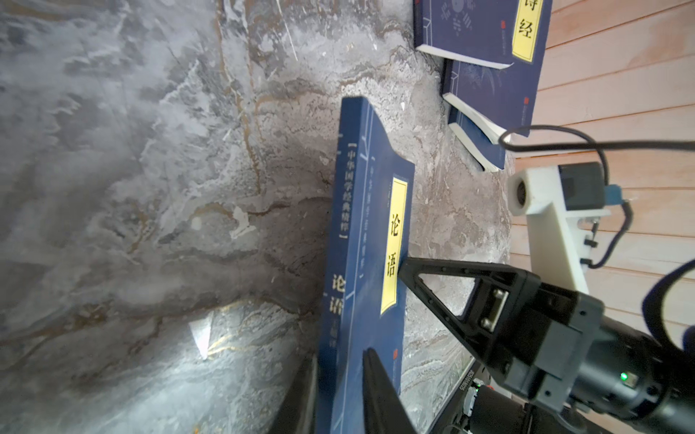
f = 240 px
pixel 564,368 depth estimate: 13.4 cm
pixel 324,15 camera range: 13.7 cm
farther of pixel 97,154 and pixel 204,348: pixel 204,348
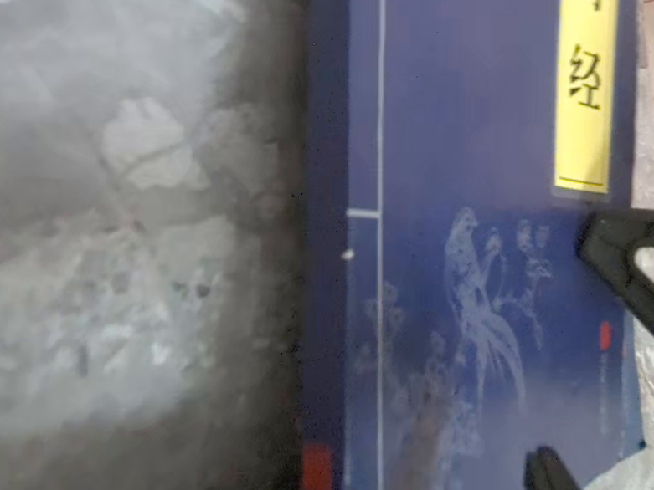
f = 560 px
pixel 330,365 depth estimate: 9.0 cm
pixel 54,336 camera range: 7.8 cm
farther of pixel 224,201 and pixel 588,8: pixel 588,8
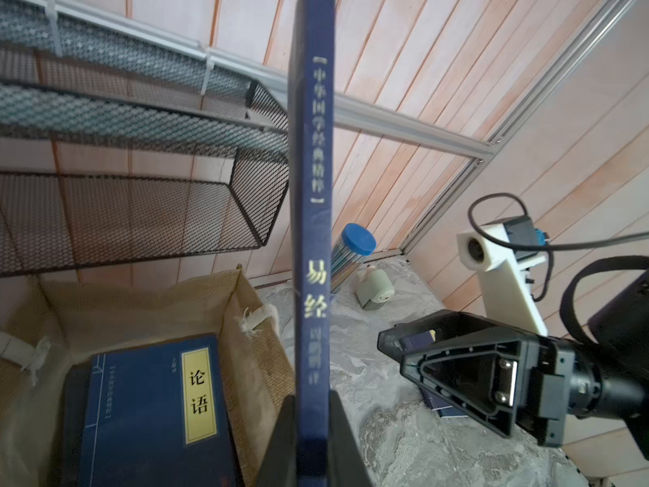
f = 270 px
pixel 391,33 depth estimate: 40.7 cm
pixel 408,434 camera range: 51.4 cm
farther of pixel 512,80 and pixel 361,65: pixel 512,80
